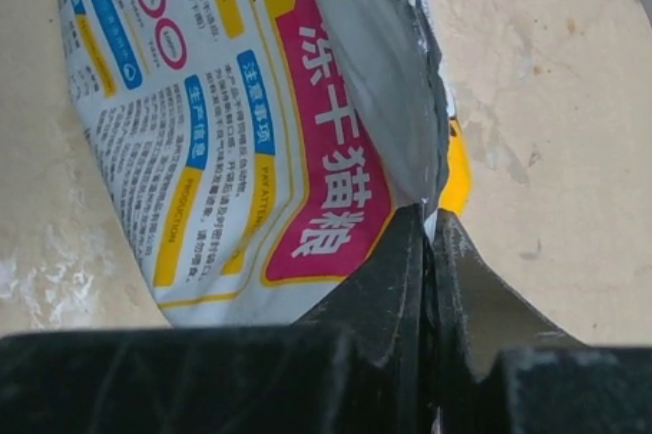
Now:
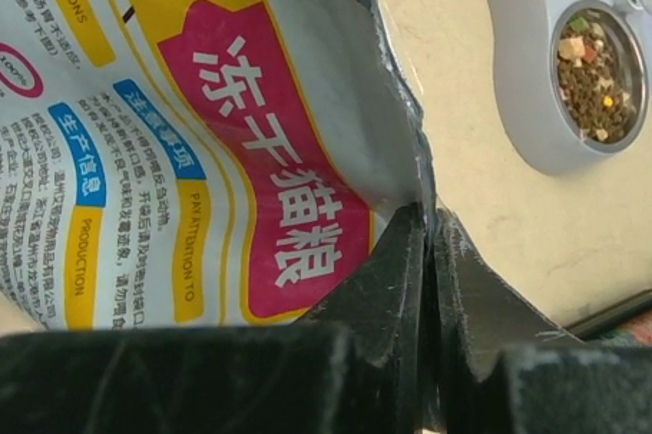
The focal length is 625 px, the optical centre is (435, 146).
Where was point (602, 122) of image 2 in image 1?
out of view
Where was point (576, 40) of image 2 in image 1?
out of view
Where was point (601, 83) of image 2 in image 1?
out of view
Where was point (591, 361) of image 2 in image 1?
on the gripper
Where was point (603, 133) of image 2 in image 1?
out of view
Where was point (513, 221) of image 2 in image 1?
out of view
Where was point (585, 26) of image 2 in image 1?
out of view
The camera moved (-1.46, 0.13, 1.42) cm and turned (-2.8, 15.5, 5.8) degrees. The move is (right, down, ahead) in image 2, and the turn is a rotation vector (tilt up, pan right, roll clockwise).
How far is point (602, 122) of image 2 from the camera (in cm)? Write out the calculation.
Same point in image 1: out of view, so can't triangulate
Depth by eye ≈ 54.4 cm
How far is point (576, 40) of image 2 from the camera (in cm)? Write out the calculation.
Same point in image 1: out of view, so can't triangulate
Depth by eye ≈ 52.7 cm
